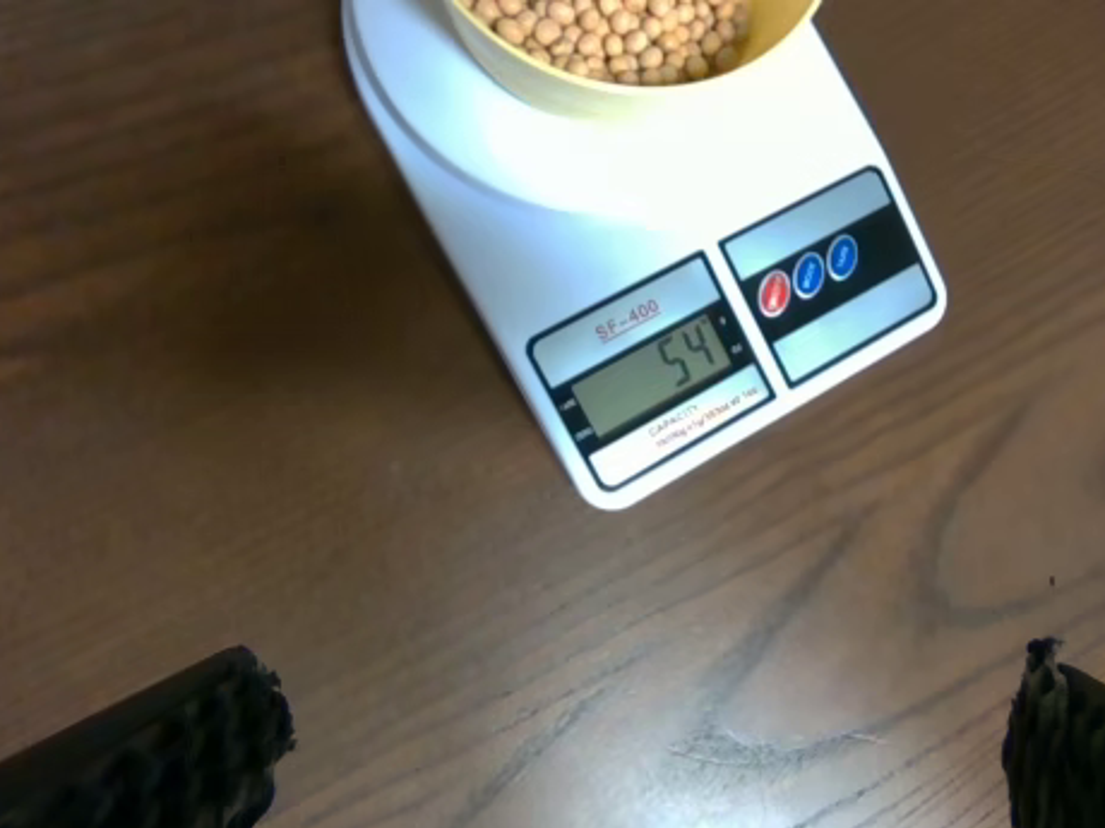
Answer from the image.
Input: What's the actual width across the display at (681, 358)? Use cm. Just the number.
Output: 1.9
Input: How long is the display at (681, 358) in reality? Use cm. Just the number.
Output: 5.0
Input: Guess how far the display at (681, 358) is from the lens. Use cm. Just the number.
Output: 25.5
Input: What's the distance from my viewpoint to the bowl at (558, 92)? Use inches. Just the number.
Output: 7.8
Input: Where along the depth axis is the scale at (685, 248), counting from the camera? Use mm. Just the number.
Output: 255
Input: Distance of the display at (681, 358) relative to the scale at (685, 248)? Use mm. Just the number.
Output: 36
